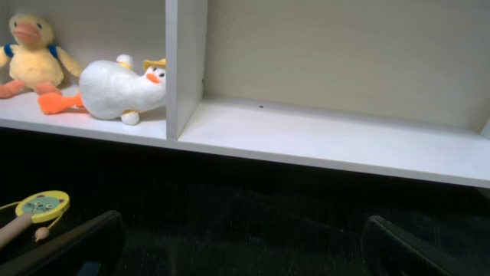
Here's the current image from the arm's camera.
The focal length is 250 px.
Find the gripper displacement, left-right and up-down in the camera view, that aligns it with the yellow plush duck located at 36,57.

Left by 31.6 cm / up by 0.7 cm.

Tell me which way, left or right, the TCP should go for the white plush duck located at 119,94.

Left.

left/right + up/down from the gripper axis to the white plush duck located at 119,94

Left by 16.4 cm / down by 2.7 cm.

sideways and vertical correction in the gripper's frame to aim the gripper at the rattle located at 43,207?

Left by 25.1 cm / down by 14.5 cm.

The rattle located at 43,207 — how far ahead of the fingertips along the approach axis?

About 15.4 cm.

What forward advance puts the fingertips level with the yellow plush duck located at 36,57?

About 30.8 cm.

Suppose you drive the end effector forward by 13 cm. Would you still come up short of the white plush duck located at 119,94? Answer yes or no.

Yes.

